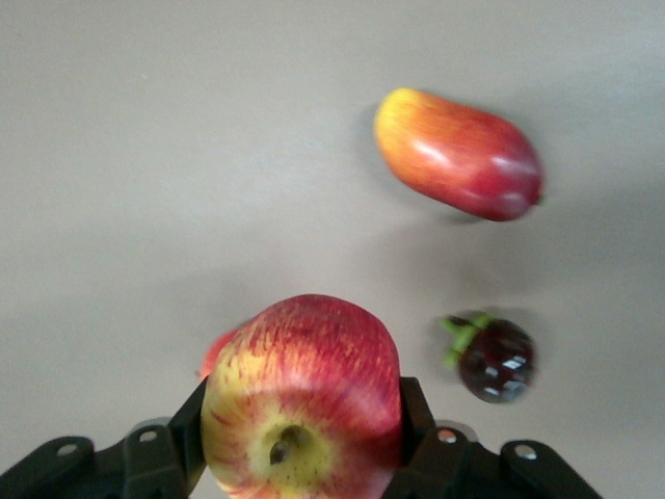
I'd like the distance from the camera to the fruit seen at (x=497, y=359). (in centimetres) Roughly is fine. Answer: Approximately 28 centimeters
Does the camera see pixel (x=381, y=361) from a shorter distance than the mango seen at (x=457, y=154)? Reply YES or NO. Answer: YES
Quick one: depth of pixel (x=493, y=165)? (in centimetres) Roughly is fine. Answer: Approximately 25 centimeters
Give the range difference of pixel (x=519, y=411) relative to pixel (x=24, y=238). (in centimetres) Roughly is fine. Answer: Approximately -5 centimeters
